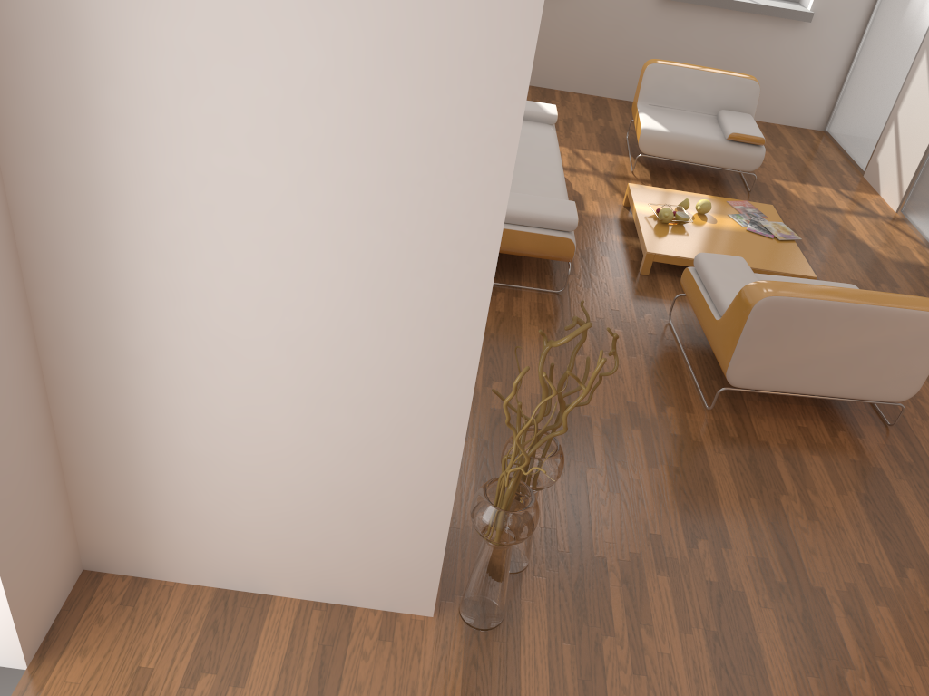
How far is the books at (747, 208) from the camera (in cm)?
533.2
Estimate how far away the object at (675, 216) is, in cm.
501.4
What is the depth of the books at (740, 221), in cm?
519.2
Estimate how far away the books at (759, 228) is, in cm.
511.2
